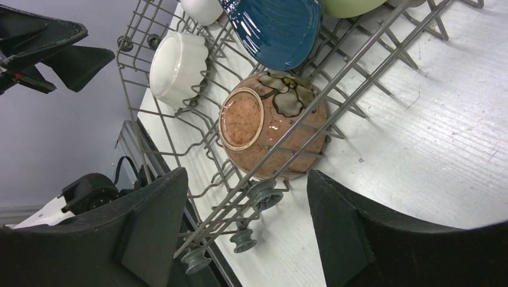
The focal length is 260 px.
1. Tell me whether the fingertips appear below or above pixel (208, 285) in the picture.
Above.
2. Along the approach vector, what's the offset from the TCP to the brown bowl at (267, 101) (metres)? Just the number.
0.109
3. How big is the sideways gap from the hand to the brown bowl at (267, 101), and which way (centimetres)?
1.8 right
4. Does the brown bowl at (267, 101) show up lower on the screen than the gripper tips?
No.
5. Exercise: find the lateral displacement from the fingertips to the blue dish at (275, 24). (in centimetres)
2.9 right
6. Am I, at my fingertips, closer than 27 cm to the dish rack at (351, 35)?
Yes.
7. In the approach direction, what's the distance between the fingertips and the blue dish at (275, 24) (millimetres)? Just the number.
199
